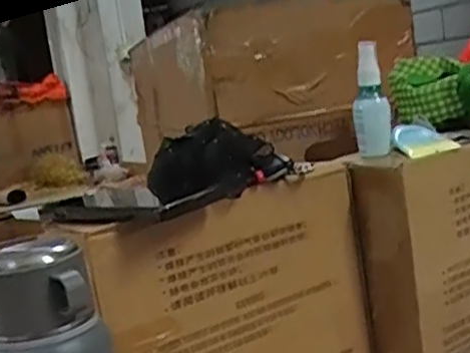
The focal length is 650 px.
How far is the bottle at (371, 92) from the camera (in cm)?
68.9
